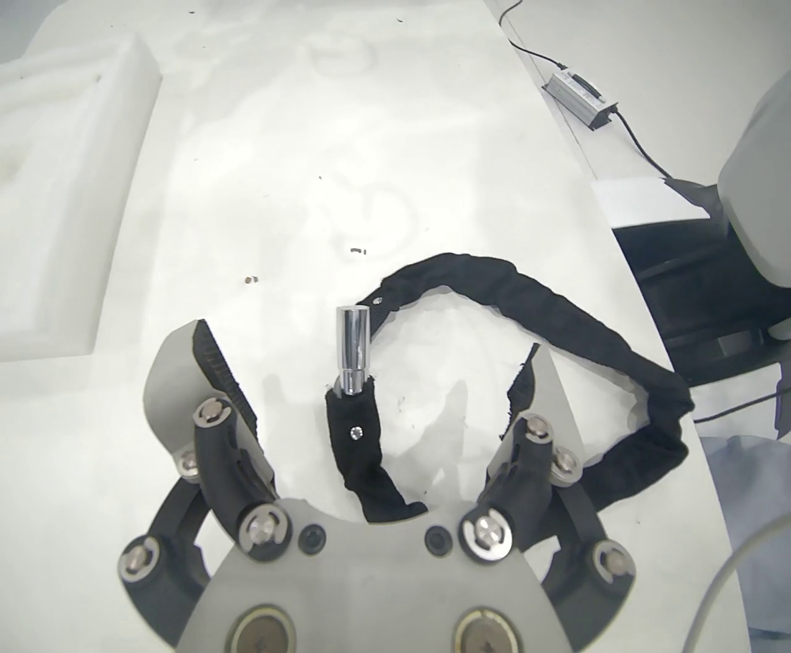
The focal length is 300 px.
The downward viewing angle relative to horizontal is 71 deg.
